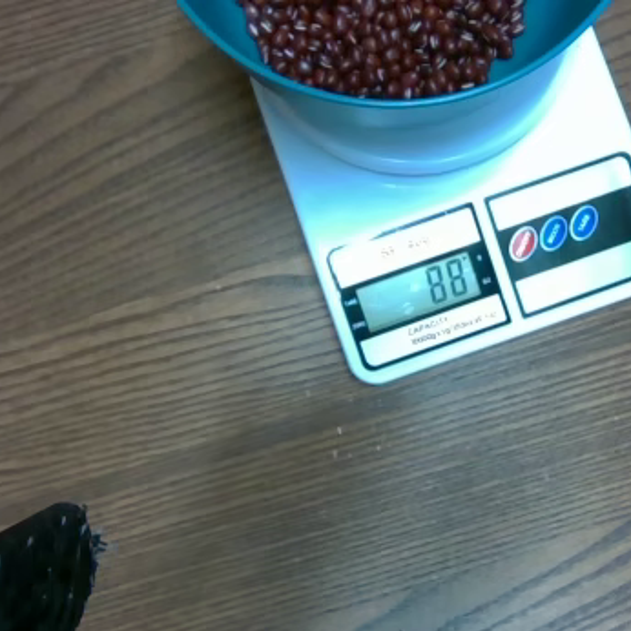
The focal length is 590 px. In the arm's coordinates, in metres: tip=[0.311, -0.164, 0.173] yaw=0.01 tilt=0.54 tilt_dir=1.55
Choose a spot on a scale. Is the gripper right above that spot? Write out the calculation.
Scale: pixel (500, 274)
Going straight down, the gripper lands at: (375, 438)
Gap right in the image ≈ 0.055 m
Gap up in the image ≈ 0.073 m
Image right, in the arm's axes = (cos(yaw), sin(yaw)) = (cos(0.01), sin(0.01)) = (1.000, 0.010)
Image up, in the arm's axes = (-sin(yaw), cos(yaw)) = (-0.010, 1.000)
Move = gap right · image right + gap up · image up = 0.055 · (1.000, 0.010) + 0.073 · (-0.010, 1.000) = (0.054, 0.074) m
Target = tip + move = (0.311, -0.164) + (0.054, 0.074) = (0.365, -0.090) m
Distance to move = √(0.054² + 0.074²) = 0.092 m
Lined up (within 0.02 m)? 0.092 ≥ 0.02, so no
